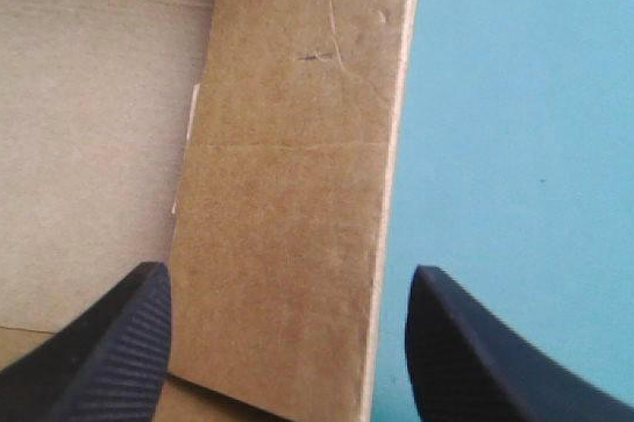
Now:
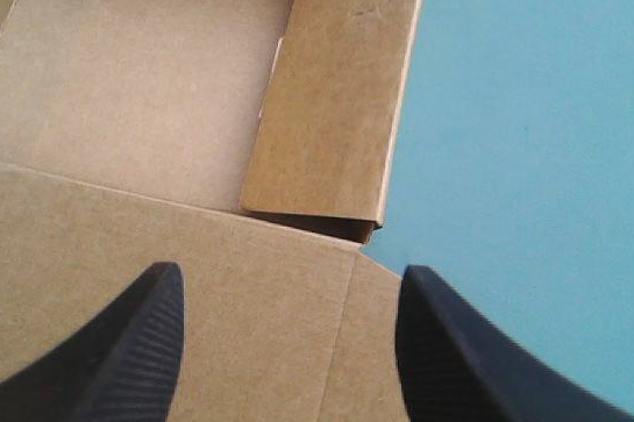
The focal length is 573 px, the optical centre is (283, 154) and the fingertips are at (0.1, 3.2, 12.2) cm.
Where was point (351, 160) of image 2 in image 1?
[312, 322]
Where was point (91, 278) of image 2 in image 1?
out of view
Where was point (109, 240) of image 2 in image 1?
out of view
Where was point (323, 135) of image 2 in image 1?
[267, 266]
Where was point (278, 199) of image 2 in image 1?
[205, 364]
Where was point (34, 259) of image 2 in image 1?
out of view
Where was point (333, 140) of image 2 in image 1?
[281, 278]
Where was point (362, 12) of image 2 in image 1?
[314, 56]
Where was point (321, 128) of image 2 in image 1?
[263, 253]
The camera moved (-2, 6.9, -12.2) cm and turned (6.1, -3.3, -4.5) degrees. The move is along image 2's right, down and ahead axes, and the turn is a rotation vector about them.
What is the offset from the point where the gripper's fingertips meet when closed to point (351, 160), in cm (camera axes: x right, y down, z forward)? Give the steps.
In image 1: (312, 322)
Lens distortion: small
With the camera's turn undone = (312, 322) rotated by (-6.1, 3.3, 4.5) degrees = (331, 395)
Disparity in y = 395 - 160 = 235 px
Pixels from centre = 395 - 154 = 241 px
Depth = (focal length * move down - pixels from centre * move ahead) / disparity = (573 * 6.9 - 241 * (-12.2)) / 235 = (3953.7 - (-2940.2)) / 235 = 6893.9 / 235 = 29.3 cm
Right of the camera = (x - centre x) * depth / focal length = (351 - 283) * 29.3 / 573 = 3.5 cm
Down from the camera = (y - centre y) * depth / focal length = (160 - 154) * 29.3 / 573 = 0.3 cm
From the fingertips = (right, down, depth) - fingertips = (3.5, 0.3, 29.3) - (0.1, 3.2, 12.2) = (3.4, -2.9, 17.1) cm
Between the fingers? no
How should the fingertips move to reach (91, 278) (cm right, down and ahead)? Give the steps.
In image 1: out of view, so can't triangulate
Estimated depth ≈ 27.2 cm
Right of the camera = (x - centre x) * depth / focal length = (91 - 283) * 27.2 / 573 = -9.1 cm
Down from the camera = (y - centre y) * depth / focal length = (278 - 154) * 27.2 / 573 = 5.9 cm
From the fingertips = (right, down, depth) - fingertips = (-9.1, 5.9, 27.2) - (0.1, 3.2, 12.2) = (-9.2, 2.7, 15.0) cm
Between the fingers? no
